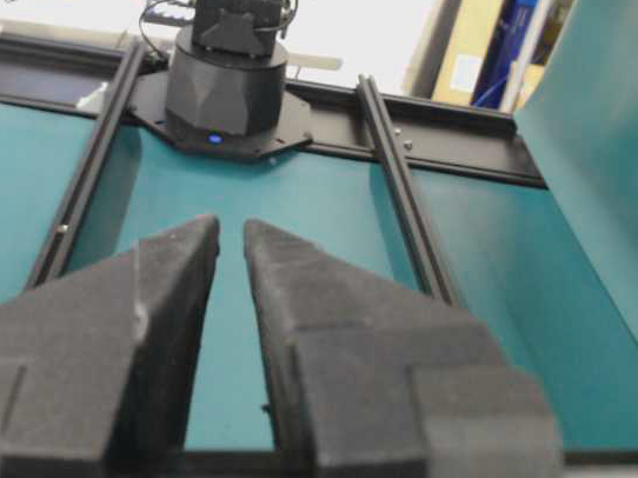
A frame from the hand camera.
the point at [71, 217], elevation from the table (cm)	3.0
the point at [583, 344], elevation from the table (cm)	0.0
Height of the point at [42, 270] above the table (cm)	3.4
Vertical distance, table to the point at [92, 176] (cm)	3.0
